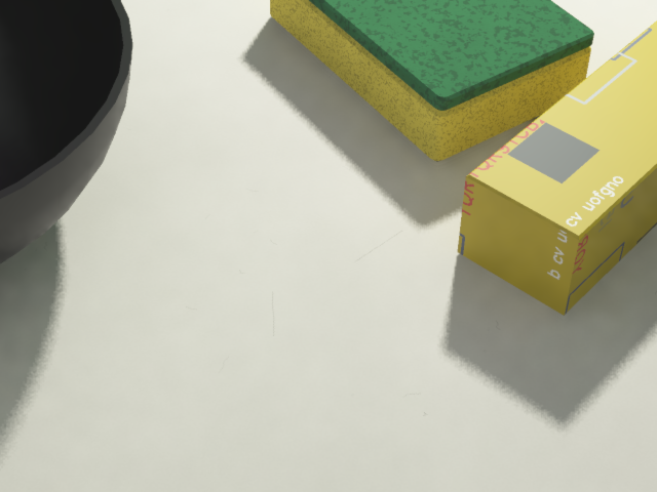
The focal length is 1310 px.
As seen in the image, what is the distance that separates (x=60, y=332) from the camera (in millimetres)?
413

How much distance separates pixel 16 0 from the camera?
47.4cm

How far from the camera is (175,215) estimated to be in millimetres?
451

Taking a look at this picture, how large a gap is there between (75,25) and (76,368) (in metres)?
0.129

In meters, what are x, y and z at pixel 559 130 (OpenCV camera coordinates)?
(0.076, -0.038, 0.431)

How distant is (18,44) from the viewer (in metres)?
0.476

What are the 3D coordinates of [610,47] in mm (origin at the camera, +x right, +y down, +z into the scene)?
(113, -79, 523)

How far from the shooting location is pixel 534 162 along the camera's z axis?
1.375 ft

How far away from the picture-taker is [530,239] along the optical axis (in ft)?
1.346

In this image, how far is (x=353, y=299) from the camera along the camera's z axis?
424 millimetres

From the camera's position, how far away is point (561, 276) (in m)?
0.410

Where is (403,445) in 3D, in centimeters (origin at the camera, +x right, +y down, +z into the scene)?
(2.2, 5.8, 38.3)

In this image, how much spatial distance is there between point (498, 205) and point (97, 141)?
126 millimetres

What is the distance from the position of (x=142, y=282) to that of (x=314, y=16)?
135mm

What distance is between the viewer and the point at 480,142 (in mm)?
481
